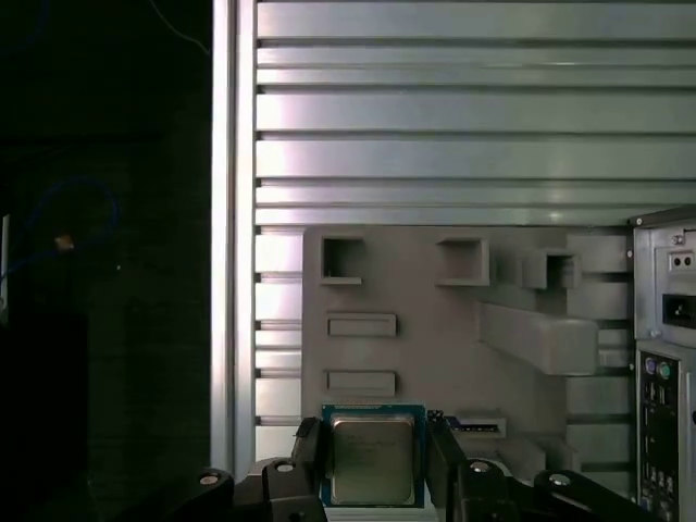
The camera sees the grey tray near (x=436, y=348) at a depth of 352 mm.
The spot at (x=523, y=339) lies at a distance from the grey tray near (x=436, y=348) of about 112 mm.
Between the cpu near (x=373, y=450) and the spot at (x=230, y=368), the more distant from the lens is the spot at (x=230, y=368).
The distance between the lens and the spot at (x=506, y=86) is 364 mm.
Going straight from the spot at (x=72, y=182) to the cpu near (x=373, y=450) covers 1356 mm.
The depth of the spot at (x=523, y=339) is 247 mm.
